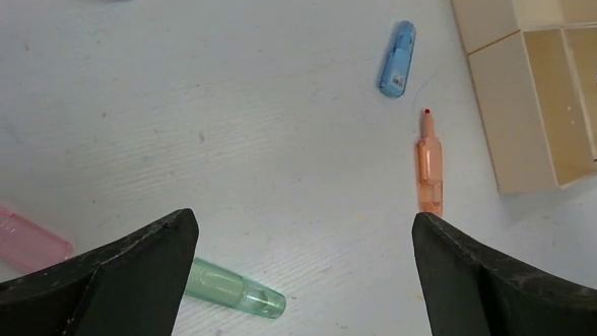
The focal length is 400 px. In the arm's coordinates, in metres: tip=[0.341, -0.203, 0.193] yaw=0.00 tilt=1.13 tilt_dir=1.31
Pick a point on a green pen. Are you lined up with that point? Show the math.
Green pen: pixel (213, 283)
Going straight down, the gripper lands at: (200, 232)
Error right in the picture ~ 0.009 m
Error up in the picture ~ -0.038 m
Picture right, in the arm's axes = (cos(yaw), sin(yaw)) = (cos(0.00), sin(0.00)) = (1.000, 0.000)
Picture up, in the arm's axes = (-sin(yaw), cos(yaw)) = (0.000, 1.000)
Move = error right * picture right + error up * picture up = 0.009 * (1.000, 0.000) + (-0.038) * (0.000, 1.000) = (0.009, -0.038) m
New position = tip + move = (0.341, -0.203) + (0.009, -0.038) = (0.350, -0.241) m
Distance to move = sqrt(0.009**2 + (-0.038)**2) = 0.039 m
Lined up (within 0.02 m)? 0.039 >= 0.02, so no
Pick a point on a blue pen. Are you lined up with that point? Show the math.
Blue pen: pixel (393, 80)
Going straight down, the gripper lands at: (200, 232)
Error right in the picture ~ 0.172 m
Error up in the picture ~ 0.148 m
Picture right, in the arm's axes = (cos(yaw), sin(yaw)) = (cos(0.00), sin(0.00)) = (1.000, 0.000)
Picture up, in the arm's axes = (-sin(yaw), cos(yaw)) = (0.000, 1.000)
Move = error right * picture right + error up * picture up = 0.172 * (1.000, 0.000) + 0.148 * (0.000, 1.000) = (0.172, 0.148) m
New position = tip + move = (0.341, -0.203) + (0.172, 0.148) = (0.513, -0.055) m
Distance to move = sqrt(0.172**2 + 0.148**2) = 0.227 m
Lined up (within 0.02 m)? 0.227 >= 0.02, so no
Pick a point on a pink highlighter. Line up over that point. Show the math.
Pink highlighter: pixel (32, 248)
Going straight down, the gripper lands at: (200, 232)
Error right in the picture ~ -0.104 m
Error up in the picture ~ -0.013 m
Picture right, in the arm's axes = (cos(yaw), sin(yaw)) = (cos(0.00), sin(0.00)) = (1.000, 0.000)
Picture up, in the arm's axes = (-sin(yaw), cos(yaw)) = (0.000, 1.000)
Move = error right * picture right + error up * picture up = -0.104 * (1.000, 0.000) + (-0.013) * (0.000, 1.000) = (-0.104, -0.013) m
New position = tip + move = (0.341, -0.203) + (-0.104, -0.013) = (0.237, -0.216) m
Distance to move = sqrt((-0.104)**2 + (-0.013)**2) = 0.105 m
Lined up before the move (within 0.02 m)? 0.105 >= 0.02, so no
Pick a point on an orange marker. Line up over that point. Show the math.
Orange marker: pixel (429, 148)
Going straight down, the gripper lands at: (200, 232)
Error right in the picture ~ 0.221 m
Error up in the picture ~ 0.087 m
Picture right, in the arm's axes = (cos(yaw), sin(yaw)) = (cos(0.00), sin(0.00)) = (1.000, 0.000)
Picture up, in the arm's axes = (-sin(yaw), cos(yaw)) = (0.000, 1.000)
Move = error right * picture right + error up * picture up = 0.221 * (1.000, 0.000) + 0.087 * (0.000, 1.000) = (0.221, 0.087) m
New position = tip + move = (0.341, -0.203) + (0.221, 0.087) = (0.562, -0.116) m
Distance to move = sqrt(0.221**2 + 0.087**2) = 0.238 m
Lined up before the move (within 0.02 m)? 0.238 >= 0.02, so no
